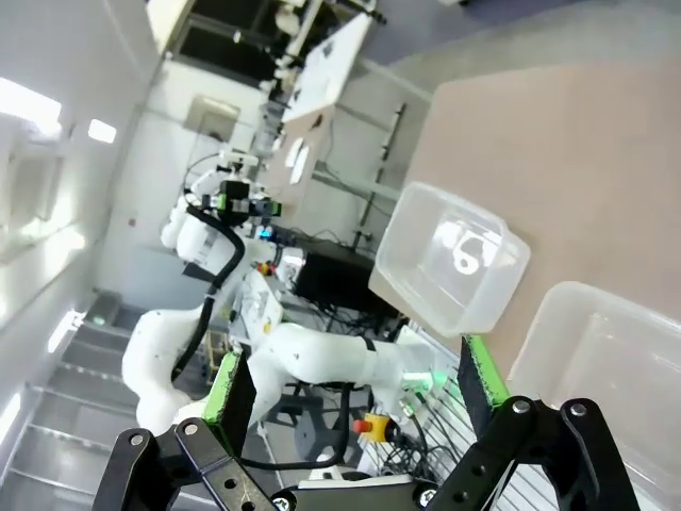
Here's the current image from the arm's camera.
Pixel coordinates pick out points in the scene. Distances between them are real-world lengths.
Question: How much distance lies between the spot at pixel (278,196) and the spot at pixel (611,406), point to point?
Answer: 198.5 centimetres.

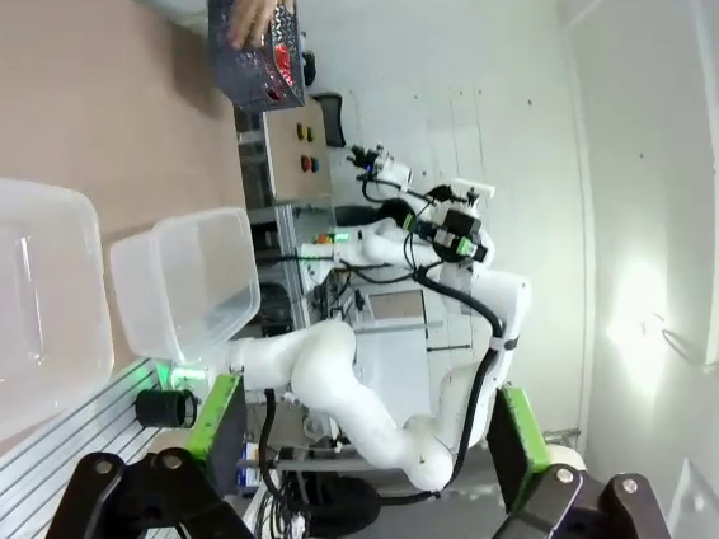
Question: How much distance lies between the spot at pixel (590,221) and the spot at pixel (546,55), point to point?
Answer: 119.5 centimetres.

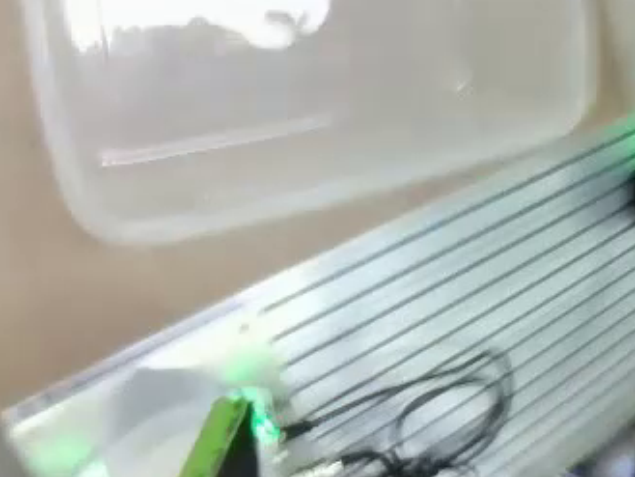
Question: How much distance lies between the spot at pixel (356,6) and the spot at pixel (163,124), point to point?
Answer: 15.4 centimetres.

